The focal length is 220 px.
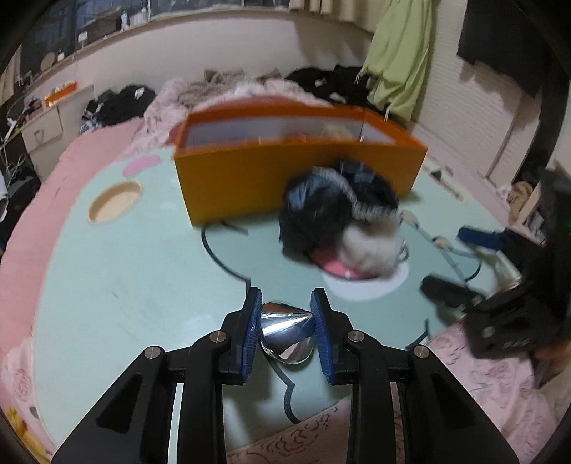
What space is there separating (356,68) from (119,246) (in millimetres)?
1464

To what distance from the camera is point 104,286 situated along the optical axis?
4.95 inches

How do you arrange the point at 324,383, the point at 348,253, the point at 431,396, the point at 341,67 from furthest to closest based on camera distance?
the point at 341,67 → the point at 348,253 → the point at 324,383 → the point at 431,396

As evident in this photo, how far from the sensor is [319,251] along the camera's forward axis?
16.4cm

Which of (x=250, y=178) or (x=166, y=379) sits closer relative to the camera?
(x=166, y=379)

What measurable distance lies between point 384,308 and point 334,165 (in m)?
0.116

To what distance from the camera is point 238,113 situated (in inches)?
8.75

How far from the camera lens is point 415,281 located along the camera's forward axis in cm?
15.1

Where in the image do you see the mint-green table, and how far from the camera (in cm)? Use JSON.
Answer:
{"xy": [125, 286], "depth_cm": 13.0}

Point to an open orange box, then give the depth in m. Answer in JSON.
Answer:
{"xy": [286, 171], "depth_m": 0.160}

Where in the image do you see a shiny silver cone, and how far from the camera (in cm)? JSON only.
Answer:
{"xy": [286, 328], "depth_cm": 10.1}

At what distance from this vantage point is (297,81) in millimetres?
1033

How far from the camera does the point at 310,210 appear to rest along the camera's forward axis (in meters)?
0.129

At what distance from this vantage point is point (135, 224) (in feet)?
0.565

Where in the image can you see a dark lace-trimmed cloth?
[321, 211]

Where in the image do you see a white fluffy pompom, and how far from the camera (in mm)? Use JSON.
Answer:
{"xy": [371, 246], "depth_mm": 138}

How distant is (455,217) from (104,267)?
380 millimetres

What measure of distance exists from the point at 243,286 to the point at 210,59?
1374mm

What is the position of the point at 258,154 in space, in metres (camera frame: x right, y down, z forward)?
(-0.017, -0.058, 0.142)

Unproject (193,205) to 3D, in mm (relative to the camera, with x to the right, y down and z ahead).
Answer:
(-70, -26, 159)

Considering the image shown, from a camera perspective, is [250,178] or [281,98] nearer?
[250,178]

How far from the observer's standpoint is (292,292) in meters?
0.141
